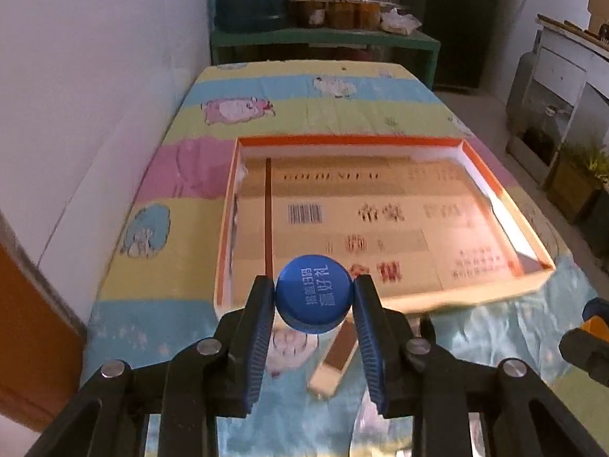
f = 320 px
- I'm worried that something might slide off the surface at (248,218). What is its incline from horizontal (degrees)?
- approximately 4°
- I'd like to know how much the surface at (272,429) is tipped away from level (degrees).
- approximately 0°
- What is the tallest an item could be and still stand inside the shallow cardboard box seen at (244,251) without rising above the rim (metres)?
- approximately 0.027 meters
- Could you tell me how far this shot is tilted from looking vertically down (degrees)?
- approximately 44°
